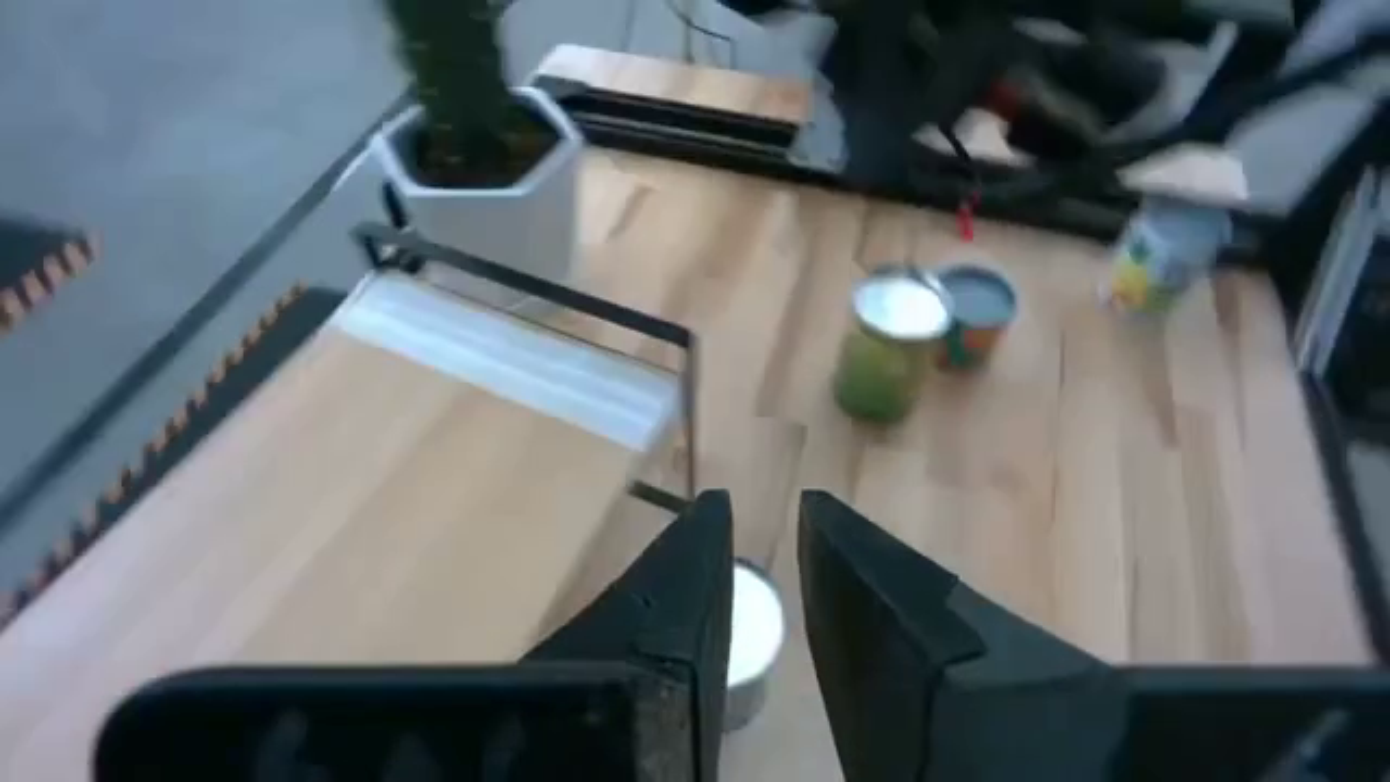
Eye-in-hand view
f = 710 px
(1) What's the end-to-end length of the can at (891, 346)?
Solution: approx. 11.5 centimetres
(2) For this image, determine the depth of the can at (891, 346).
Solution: approx. 45.7 centimetres
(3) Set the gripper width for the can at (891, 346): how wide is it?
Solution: approx. 5.9 centimetres
